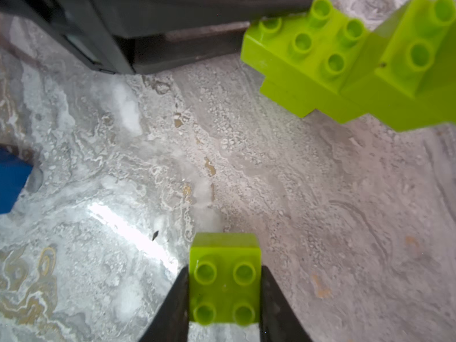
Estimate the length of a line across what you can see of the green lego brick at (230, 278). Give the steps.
True size ~ 3.2 cm
Opposite edges: (189, 278), (260, 279)
Size in pixels = sqrt((260 - 189)**2 + (279 - 278)**2) = 71 px
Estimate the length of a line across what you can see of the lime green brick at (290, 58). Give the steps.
True size ~ 5.1 cm
Opposite edges: (241, 56), (354, 61)
Size in pixels = sqrt((354 - 241)**2 + (61 - 56)**2) = 113 px
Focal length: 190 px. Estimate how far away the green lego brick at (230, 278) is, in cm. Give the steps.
Distance from the camera = focal length * true size / size in pixels = 190 * 3.2 / 71 = 8.6 cm
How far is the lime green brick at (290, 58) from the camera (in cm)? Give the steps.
Distance from the camera = focal length * true size / size in pixels = 190 * 5.1 / 113 = 8.6 cm
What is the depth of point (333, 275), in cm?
12.0
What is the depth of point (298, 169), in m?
0.123
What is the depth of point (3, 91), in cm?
12.4
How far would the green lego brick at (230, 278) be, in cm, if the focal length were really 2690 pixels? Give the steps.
Distance from the camera = focal length * true size / size in pixels = 2690 * 3.2 / 71 = 121.2 cm
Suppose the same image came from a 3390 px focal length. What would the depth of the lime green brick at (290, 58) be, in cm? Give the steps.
Distance from the camera = focal length * true size / size in pixels = 3390 * 5.1 / 113 = 153.0 cm
